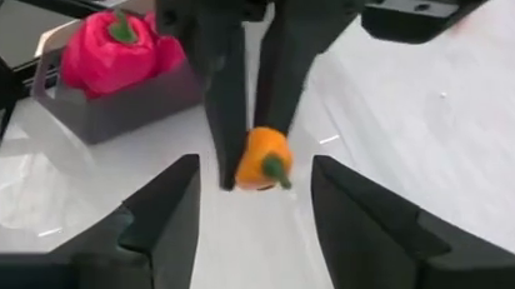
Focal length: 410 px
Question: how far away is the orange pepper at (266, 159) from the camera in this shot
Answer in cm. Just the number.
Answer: 12.3

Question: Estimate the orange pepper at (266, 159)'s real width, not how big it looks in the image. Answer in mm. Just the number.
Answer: 16

